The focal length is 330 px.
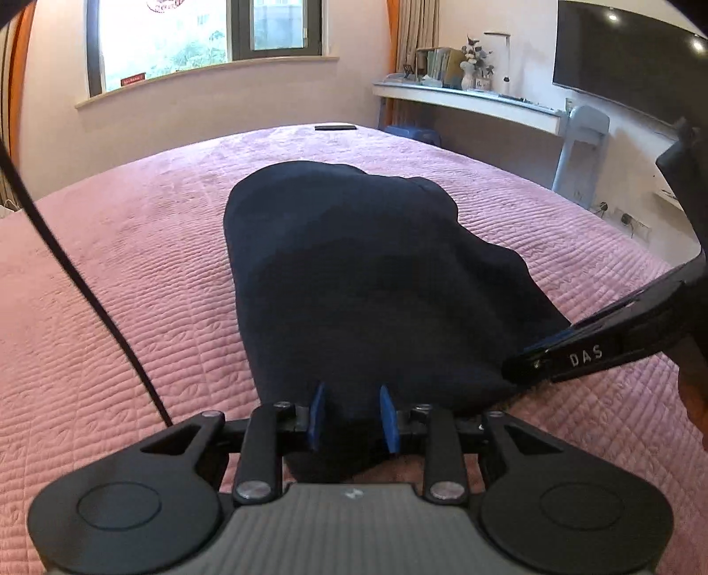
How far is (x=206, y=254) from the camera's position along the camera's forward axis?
0.980ft

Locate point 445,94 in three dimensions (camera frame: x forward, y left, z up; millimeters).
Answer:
(1435, -484, 1172)

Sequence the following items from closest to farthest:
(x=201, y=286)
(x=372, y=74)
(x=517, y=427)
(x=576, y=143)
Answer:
(x=517, y=427), (x=201, y=286), (x=576, y=143), (x=372, y=74)

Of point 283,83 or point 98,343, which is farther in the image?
point 283,83

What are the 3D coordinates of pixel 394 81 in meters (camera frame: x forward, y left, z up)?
(1.743, -0.252, 1.505)

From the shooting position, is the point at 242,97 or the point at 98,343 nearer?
the point at 98,343

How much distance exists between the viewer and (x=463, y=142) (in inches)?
78.64

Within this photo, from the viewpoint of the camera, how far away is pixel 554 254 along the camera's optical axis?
0.338 metres

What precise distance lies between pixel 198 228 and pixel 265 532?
0.370m

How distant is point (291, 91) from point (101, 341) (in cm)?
194.5

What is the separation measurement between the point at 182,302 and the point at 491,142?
85.97 inches

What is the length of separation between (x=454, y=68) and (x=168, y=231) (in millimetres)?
2164

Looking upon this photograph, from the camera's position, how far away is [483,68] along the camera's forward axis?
5.146ft

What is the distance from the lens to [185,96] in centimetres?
131.9

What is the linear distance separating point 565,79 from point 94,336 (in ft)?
6.967

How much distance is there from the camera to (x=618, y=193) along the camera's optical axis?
1234 mm

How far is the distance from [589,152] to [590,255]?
1.546m

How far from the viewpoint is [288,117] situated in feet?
5.507

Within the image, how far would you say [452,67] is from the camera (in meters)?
1.636

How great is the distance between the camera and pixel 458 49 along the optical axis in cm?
167.8

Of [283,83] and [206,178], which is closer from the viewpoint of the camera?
[206,178]

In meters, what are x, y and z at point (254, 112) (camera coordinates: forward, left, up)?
(1.565, 0.569, 1.144)

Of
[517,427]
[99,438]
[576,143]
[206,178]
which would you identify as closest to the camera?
[517,427]
